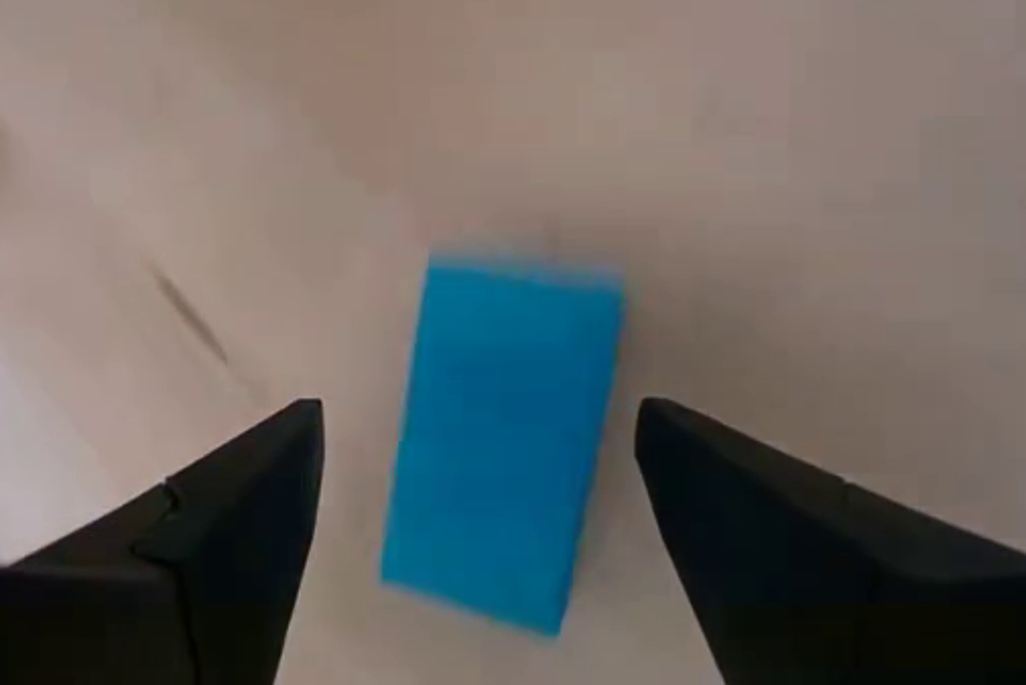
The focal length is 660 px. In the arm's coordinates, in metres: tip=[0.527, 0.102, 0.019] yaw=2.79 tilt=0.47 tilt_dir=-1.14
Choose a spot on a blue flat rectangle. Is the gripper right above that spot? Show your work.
Blue flat rectangle: at (502, 444)
Where the gripper would land: (503, 416)
Error right in the image ≈ 0.001 m
Error up in the image ≈ -0.005 m
Image right, in the arm's axes = (cos(yaw), sin(yaw)) = (cos(2.79), sin(2.79)) = (-0.939, 0.344)
Image up, in the arm's axes = (-sin(yaw), cos(yaw)) = (-0.344, -0.939)
Move = error right * image right + error up * image up = 0.001 * (-0.939, 0.344) + (-0.005) * (-0.344, -0.939) = (0.001, 0.005) m
Target = tip + move = (0.527, 0.102) + (0.001, 0.005) = (0.528, 0.107) m
Length of the move = sqrt(0.001^2 + 0.005^2) = 0.005 m
Lined up (within 0.02 m)? 0.005 < 0.02, so yes
